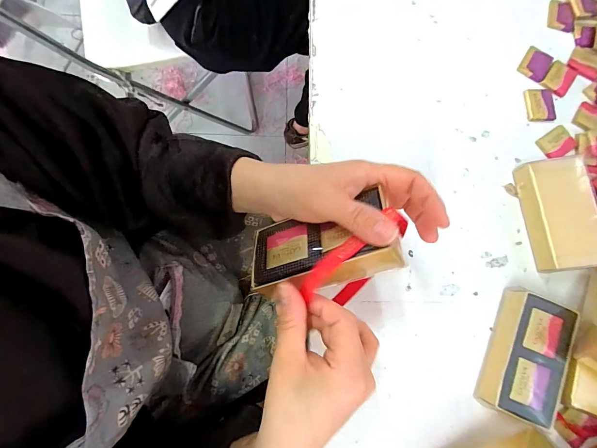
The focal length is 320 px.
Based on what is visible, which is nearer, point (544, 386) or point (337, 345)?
point (337, 345)

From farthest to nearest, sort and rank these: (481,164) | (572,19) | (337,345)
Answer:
(572,19)
(481,164)
(337,345)

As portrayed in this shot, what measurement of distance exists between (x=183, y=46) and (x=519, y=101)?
61.6cm

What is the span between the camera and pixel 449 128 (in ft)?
1.24

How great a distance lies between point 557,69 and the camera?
15.69 inches

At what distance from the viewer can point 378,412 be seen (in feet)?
1.01

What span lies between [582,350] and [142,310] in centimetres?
41.9

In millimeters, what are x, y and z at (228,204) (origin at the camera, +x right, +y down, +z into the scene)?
(-64, -17, 290)

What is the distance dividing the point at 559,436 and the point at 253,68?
0.75 meters

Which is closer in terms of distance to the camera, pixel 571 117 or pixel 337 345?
pixel 337 345

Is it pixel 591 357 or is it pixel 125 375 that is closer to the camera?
pixel 125 375

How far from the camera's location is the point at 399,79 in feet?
1.26

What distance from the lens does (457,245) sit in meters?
0.35

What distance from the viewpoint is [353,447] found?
0.997 feet

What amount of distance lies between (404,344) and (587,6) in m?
0.50

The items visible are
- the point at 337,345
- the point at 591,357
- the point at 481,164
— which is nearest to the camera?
the point at 337,345

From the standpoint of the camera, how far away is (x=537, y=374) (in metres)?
0.30

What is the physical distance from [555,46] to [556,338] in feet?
1.18

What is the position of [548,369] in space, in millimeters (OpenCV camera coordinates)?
(236, 138, 300)

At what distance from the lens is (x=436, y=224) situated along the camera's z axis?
224 millimetres

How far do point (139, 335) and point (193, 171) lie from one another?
16.3 cm

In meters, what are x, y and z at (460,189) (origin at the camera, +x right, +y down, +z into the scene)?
(0.186, -0.040, 0.364)

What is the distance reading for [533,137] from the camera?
1.251 ft
